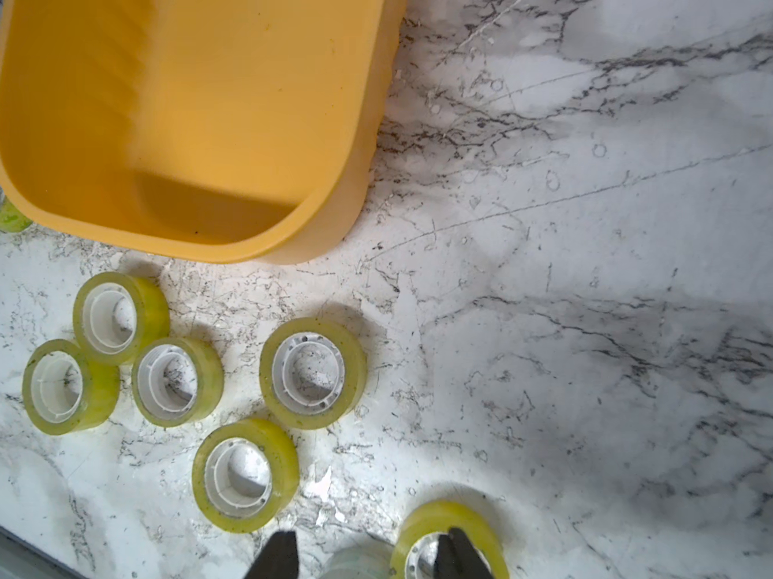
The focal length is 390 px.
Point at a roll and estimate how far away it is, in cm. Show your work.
Location: (63, 371)
Opposite edges: (25, 368), (109, 416)
Apparent size = √((109 - 25)² + (416 - 368)²) = 97 px
True size ≈ 5.1 cm
Depth = focal length · true size / apparent size = 390 · 5.1 / 97 = 20.5 cm
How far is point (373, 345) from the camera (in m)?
0.191
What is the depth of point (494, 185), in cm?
18.1
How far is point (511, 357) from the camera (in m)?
0.176
